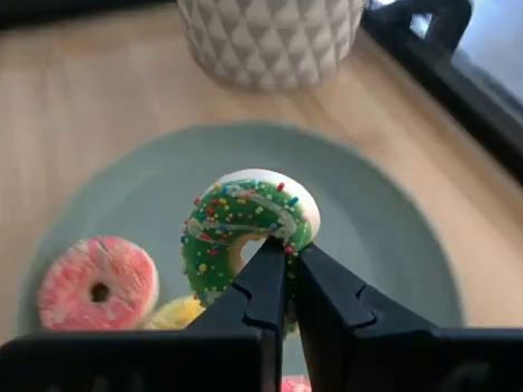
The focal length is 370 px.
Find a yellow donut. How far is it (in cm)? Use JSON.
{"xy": [170, 315], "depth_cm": 14.2}
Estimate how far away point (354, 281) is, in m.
0.075
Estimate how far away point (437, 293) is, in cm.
15.7
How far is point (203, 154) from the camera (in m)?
0.206
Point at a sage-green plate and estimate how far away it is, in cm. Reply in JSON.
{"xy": [384, 222], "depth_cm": 18.4}
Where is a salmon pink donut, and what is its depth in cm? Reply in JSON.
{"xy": [99, 282], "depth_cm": 15.1}
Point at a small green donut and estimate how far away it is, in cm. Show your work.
Position in the image: (249, 235)
Edges: (183, 261), (305, 187)
Apparent size = √((305 − 183)² + (261 − 187)²) = 143 px
Real size ≈ 4.3 cm
Distance = focal length × real size ÷ apparent size = 370 × 4.3 ÷ 143 = 11.1 cm
